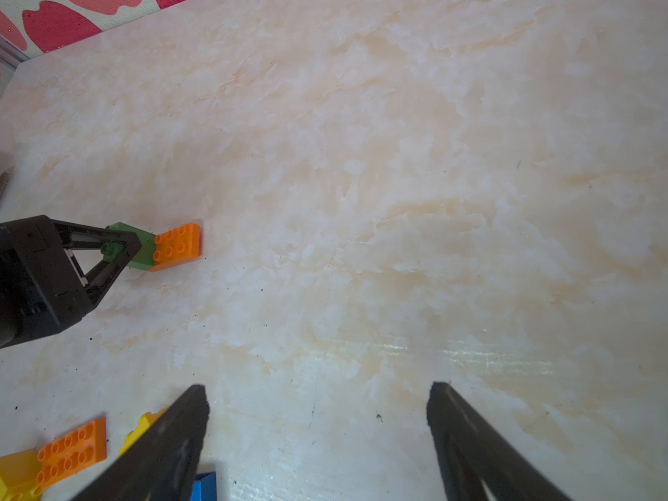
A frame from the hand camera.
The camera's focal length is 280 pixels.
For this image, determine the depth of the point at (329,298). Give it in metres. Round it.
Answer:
Its depth is about 0.22 metres.
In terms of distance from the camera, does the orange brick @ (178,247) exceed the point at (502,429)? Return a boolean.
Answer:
True
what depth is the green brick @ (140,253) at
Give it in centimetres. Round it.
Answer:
24 centimetres, roughly.
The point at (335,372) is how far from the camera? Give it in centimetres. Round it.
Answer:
About 21 centimetres.
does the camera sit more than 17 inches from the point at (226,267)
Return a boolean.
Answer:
False
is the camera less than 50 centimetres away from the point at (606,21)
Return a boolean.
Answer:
True
